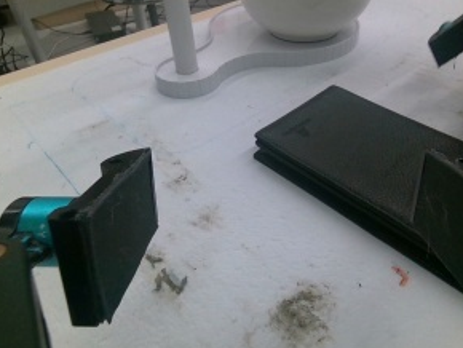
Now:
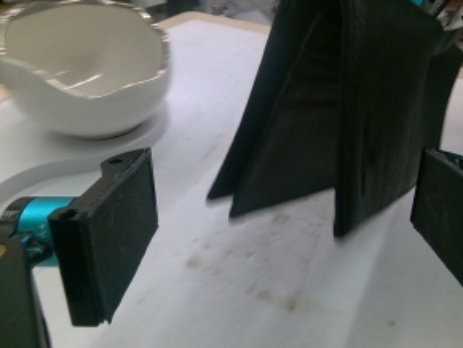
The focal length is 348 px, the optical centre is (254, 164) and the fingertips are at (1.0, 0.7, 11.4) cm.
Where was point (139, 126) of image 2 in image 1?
[335, 36]
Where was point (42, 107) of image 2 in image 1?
[266, 5]
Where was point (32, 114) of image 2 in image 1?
[255, 13]
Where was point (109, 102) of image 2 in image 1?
[322, 1]
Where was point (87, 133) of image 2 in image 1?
[294, 33]
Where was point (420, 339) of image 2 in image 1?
out of view
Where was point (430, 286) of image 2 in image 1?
out of view
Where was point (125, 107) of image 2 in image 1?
[331, 11]
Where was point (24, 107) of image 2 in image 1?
[249, 8]
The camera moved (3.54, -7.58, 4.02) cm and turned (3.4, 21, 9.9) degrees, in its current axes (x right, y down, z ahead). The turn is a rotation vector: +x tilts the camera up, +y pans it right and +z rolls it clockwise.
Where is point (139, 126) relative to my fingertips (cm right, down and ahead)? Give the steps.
Same point in image 1: (335, 36)
Lens distortion: small
Corrected for the turn = (335, 36) rotated by (-3.4, -21, -9.9) degrees = (185, 59)
Shift in y = 59 - 126 = -67 px
Pixels from centre = 59 - 164 = -105 px
Depth = (focal length * move down - pixels from centre * move ahead) / shift = (348 * (-7.58) - (-105) * 4.02) / (-67) = (-2637.84 - (-422.1)) / (-67) = -2215.74 / (-67) = 33.1 cm
Right of the camera = (x - centre x) * depth / focal length = (139 - 254) * 33.1 / 348 = -10.9 cm
Down from the camera = (y - centre y) * depth / focal length = (126 - 164) * 33.1 / 348 = -3.6 cm
Offset = (right, down, depth) - fingertips = (-10.9, -3.6, 33.1) - (1.0, 0.7, 11.4) = (-11.9, -4.3, 21.7) cm
Between the fingers? no
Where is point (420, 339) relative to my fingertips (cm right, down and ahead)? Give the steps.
Same point in image 1: out of view, so can't triangulate
Depth by eye: about 20.0 cm
Right of the camera: about 9.7 cm
Down from the camera: about 10.2 cm
Offset = (right, down, depth) - fingertips = (9.7, 10.2, 20.0) - (1.0, 0.7, 11.4) = (8.7, 9.5, 8.6) cm
Between the fingers? no
